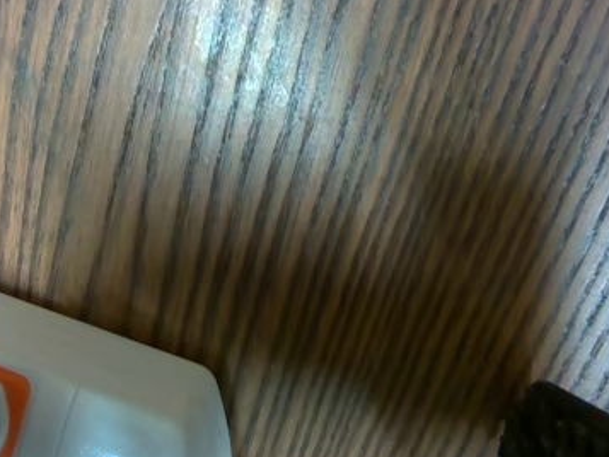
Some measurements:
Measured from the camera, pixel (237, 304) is 10.9 centimeters away.
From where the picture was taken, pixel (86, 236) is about 10.9 centimeters away.
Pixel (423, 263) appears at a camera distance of 10.0 centimeters.
